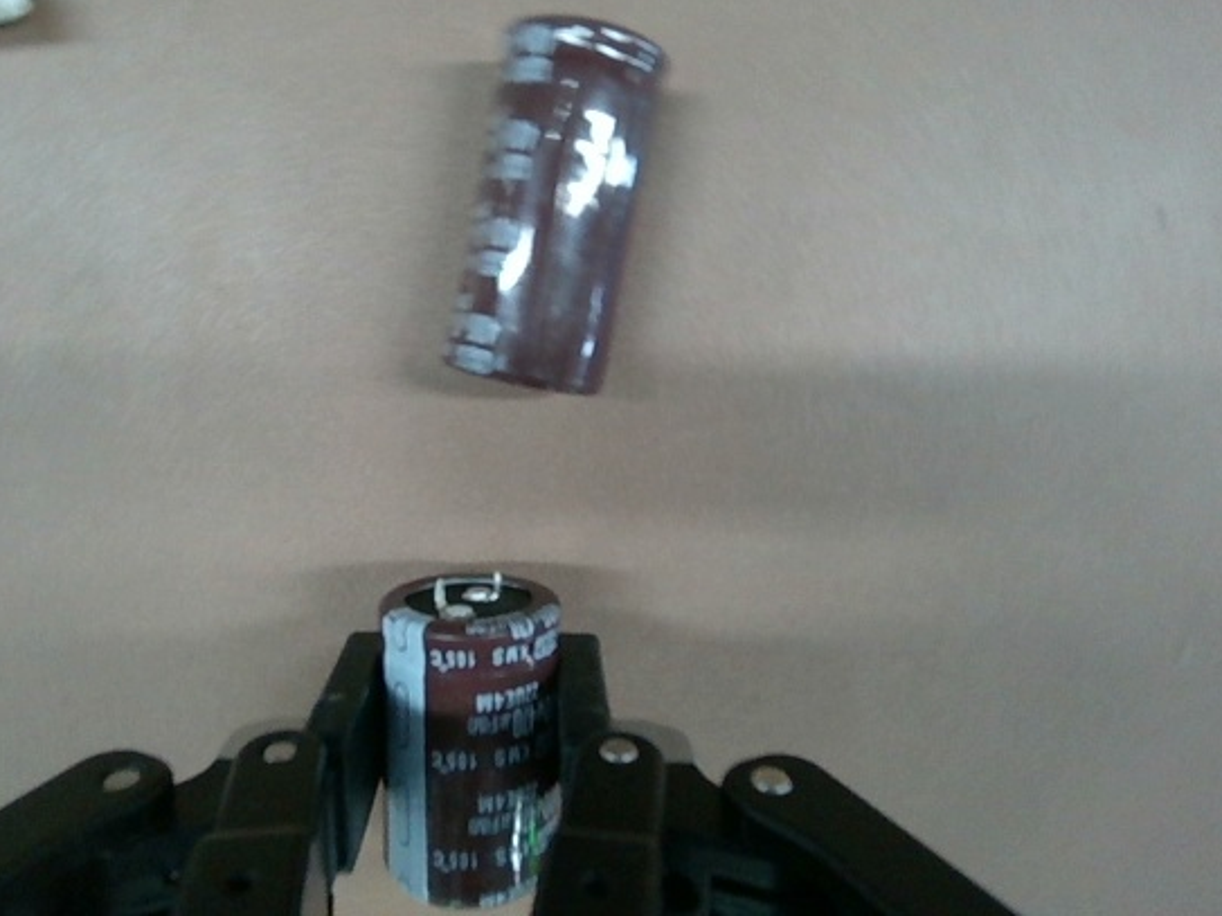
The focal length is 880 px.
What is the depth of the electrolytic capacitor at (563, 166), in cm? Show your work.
Actual size ≈ 6.1 cm
Edges: (520, 383), (592, 21)
Apparent size = √((592 - 520)² + (383 - 21)²) = 369 px
Depth = focal length × actual size / apparent size = 880 × 6.1 / 369 = 14.5 cm
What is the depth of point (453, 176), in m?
0.172
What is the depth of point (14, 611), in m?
0.175
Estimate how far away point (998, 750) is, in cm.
18.1
